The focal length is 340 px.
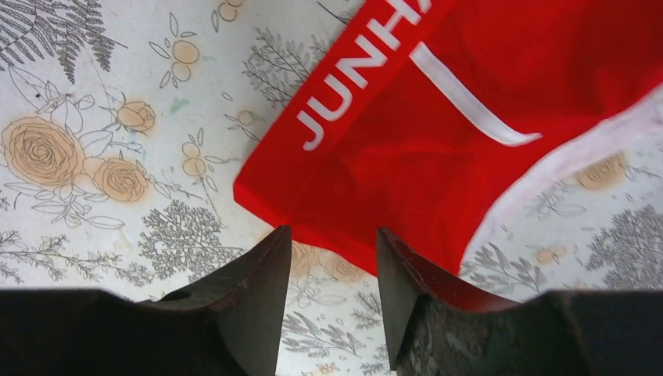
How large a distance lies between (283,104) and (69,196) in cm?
13.5

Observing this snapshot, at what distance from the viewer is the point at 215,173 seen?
195mm

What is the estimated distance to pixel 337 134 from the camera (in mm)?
186

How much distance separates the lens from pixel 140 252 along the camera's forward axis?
211 millimetres

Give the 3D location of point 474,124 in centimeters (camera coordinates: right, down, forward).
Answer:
(7.0, -3.4, 16.9)

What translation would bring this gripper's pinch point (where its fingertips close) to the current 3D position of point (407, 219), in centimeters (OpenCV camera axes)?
(4.1, -0.2, 3.9)

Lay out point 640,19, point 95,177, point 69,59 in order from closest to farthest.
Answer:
point 640,19
point 69,59
point 95,177

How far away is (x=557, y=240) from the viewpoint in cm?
23.2

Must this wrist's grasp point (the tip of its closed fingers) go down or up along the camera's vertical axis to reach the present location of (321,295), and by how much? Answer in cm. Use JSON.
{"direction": "down", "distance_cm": 5.4}

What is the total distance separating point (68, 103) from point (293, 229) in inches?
5.27

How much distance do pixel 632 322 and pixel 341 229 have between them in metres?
0.155

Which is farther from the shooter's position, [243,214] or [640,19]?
[243,214]

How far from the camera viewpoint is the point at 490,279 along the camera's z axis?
241 mm

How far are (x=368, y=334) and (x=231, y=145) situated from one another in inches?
6.59

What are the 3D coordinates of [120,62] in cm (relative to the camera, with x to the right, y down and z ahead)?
(-10.8, -6.5, 16.9)

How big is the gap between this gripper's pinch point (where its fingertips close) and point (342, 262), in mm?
82

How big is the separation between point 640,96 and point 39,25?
0.273m

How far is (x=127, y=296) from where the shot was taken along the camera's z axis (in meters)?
0.223

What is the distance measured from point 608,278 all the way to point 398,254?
23.9 centimetres

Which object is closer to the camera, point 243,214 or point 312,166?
point 312,166

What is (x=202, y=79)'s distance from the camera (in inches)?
6.89

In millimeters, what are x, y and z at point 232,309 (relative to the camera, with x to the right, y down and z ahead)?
(-20, 23, 66)

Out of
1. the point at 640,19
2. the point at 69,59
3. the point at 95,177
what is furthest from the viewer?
the point at 95,177

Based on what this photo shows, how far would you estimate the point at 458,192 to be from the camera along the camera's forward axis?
0.605ft

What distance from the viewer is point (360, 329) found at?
9.82 inches

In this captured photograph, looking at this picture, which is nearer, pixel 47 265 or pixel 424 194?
pixel 424 194

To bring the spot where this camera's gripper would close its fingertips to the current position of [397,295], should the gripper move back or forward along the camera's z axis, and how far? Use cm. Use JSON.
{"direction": "back", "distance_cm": 5.5}
